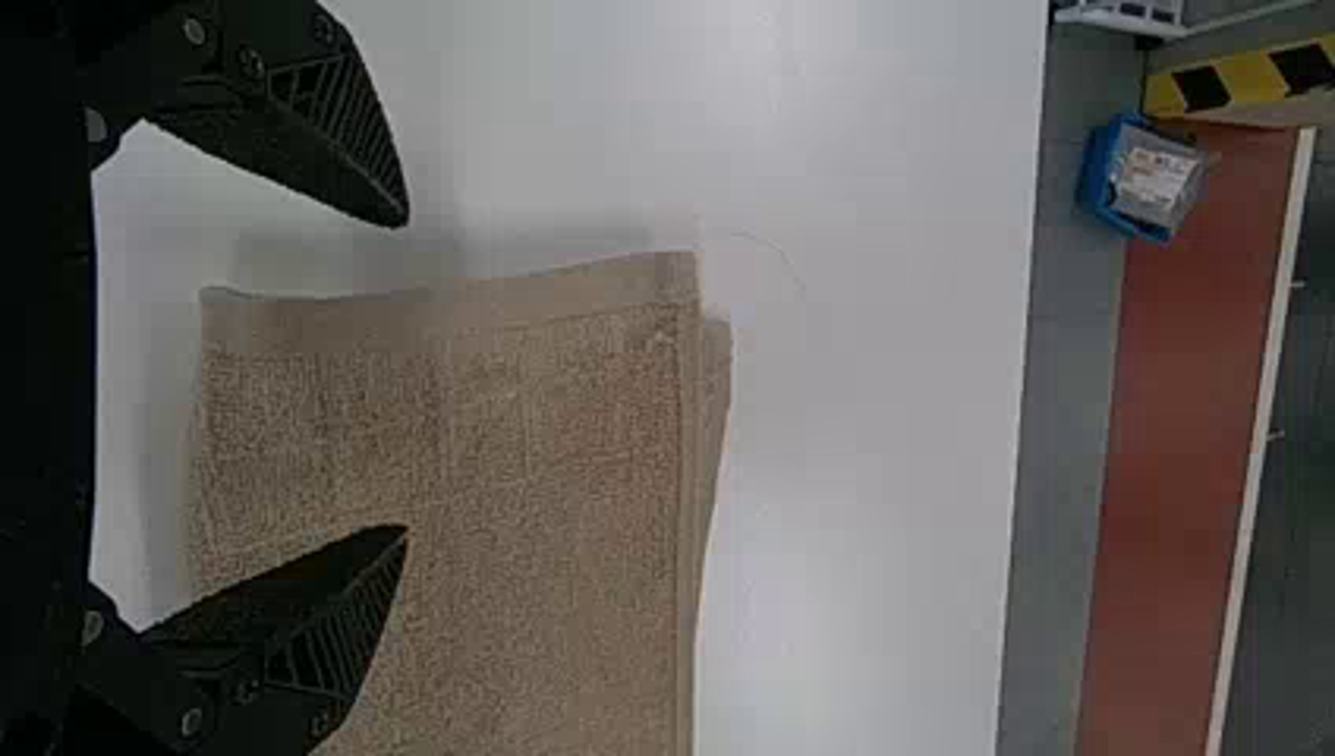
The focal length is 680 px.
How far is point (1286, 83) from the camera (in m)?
1.49
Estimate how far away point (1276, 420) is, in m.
2.32
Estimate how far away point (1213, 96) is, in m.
1.60
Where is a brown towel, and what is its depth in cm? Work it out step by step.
Position in the image: (492, 414)
Edges: (193, 504), (710, 504)
Apparent size = 710 - 193 = 517 px
Real size: about 17.0 cm
Depth = focal length * real size / apparent size = 680 * 17.0 / 517 = 22.4 cm
